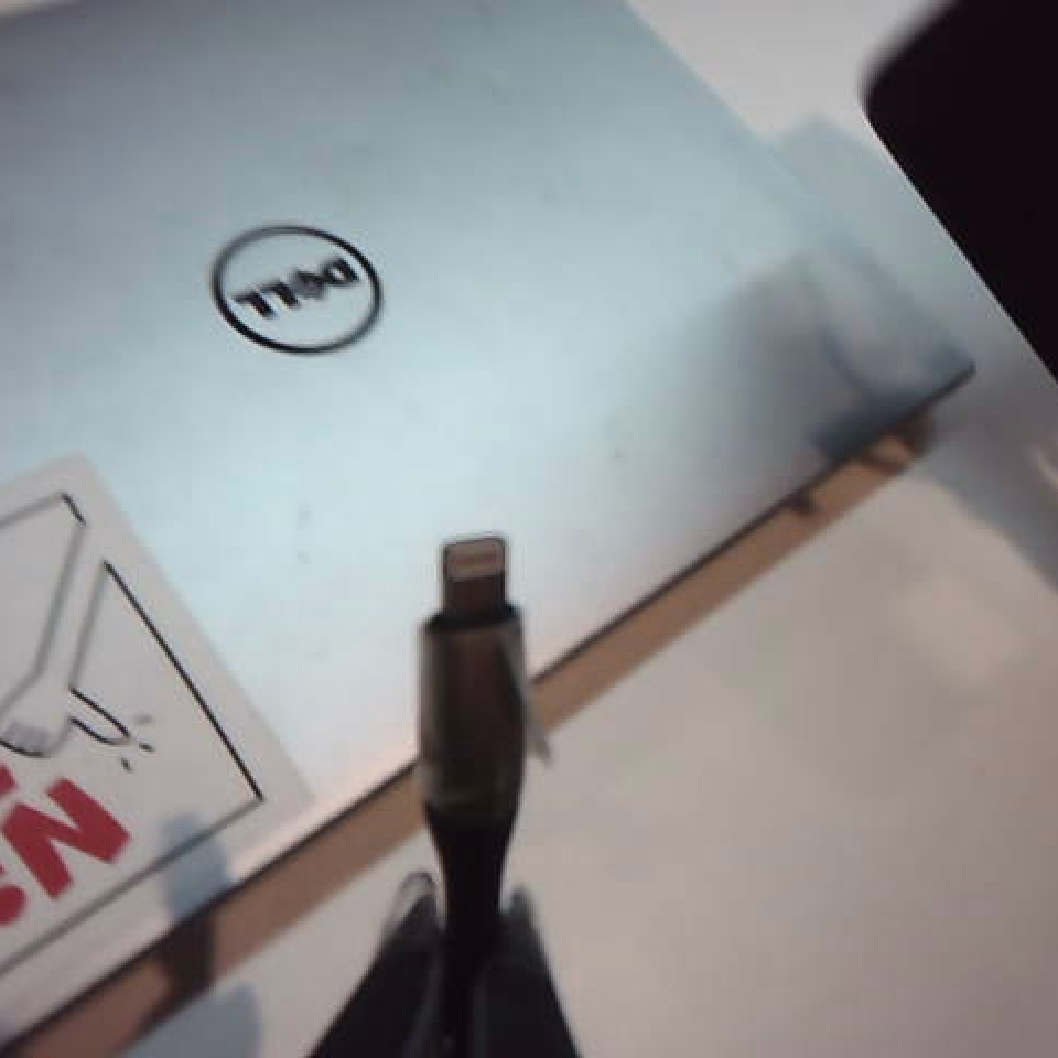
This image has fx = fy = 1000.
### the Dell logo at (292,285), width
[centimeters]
About 4.0cm.

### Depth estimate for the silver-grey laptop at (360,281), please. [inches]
About 10.0in.

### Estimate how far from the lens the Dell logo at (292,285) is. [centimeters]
About 24.7cm.

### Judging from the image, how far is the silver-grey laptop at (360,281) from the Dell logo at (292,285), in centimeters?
About 1.7cm.

